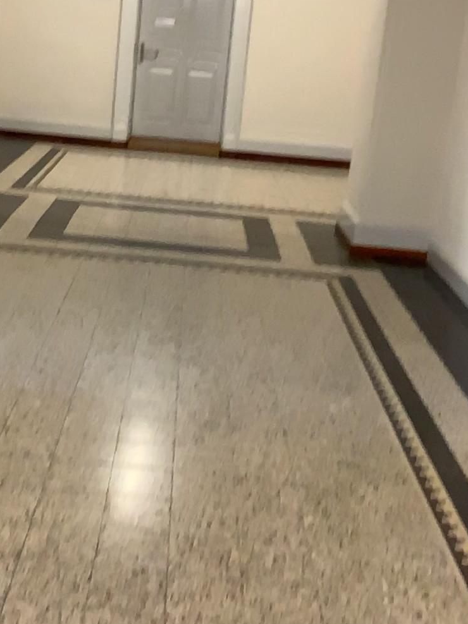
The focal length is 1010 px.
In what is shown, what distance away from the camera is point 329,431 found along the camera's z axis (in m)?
3.85

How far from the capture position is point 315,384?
430 cm

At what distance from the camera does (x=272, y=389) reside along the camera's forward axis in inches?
165

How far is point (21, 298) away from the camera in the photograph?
4932mm

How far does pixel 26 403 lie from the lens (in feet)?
12.4

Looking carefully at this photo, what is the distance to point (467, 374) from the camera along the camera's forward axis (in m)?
4.62

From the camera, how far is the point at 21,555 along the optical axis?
2.79 m
